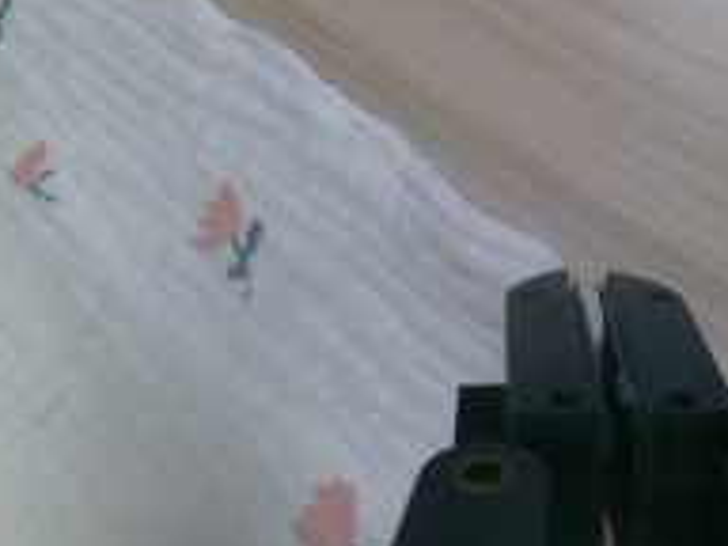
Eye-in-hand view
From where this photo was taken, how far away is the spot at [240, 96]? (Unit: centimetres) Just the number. 23.8
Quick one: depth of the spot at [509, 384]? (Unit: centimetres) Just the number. 8.1
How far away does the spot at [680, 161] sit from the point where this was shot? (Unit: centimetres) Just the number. 18.4
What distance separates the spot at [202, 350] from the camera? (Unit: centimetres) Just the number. 19.9
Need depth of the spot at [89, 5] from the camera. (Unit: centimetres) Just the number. 26.7
